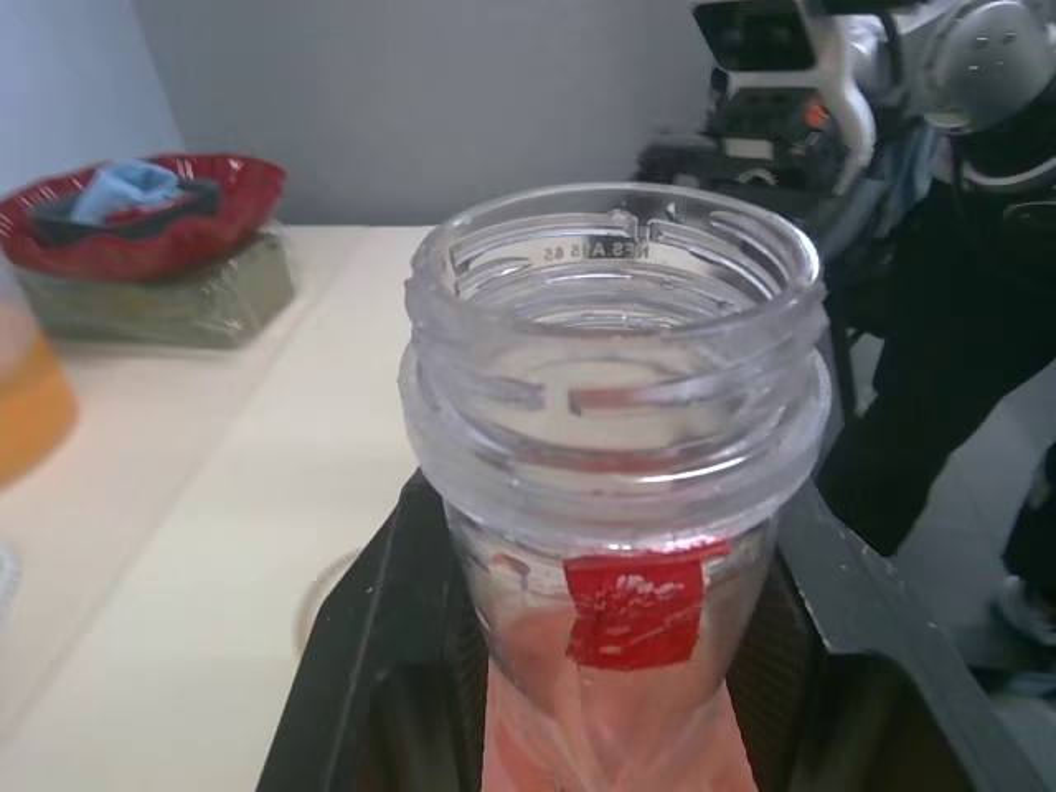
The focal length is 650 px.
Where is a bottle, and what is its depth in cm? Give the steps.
Pixel: (596, 560)
Edges: (438, 488), (796, 488)
Span in the image = 796 - 438 = 358 px
Actual span: about 3.3 cm
Depth = focal length * actual span / span in the image = 650 * 3.3 / 358 = 6.0 cm
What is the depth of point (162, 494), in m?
0.420
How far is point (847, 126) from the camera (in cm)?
23.0
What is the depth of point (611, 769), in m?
0.072
